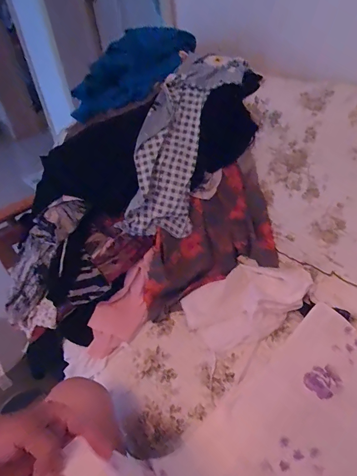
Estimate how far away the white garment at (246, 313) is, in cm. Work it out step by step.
Opposite edges: (197, 336), (307, 271)
Real size: about 29.8 cm
Size in the image = sqrt((307 - 197)^2 + (336 - 271)^2) = 128 px
Focal length: about 350 px
Distance from the camera = focal length * real size / size in the image = 350 * 29.8 / 128 = 81.5 cm
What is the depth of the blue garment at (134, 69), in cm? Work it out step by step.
Opposite edges: (77, 121), (174, 27)
Real size: about 36.0 cm
Size in the image = sqrt((174 - 77)^2 + (121 - 27)^2) = 135 px
Distance from the camera = focal length * real size / size in the image = 350 * 36.0 / 135 = 93.3 cm
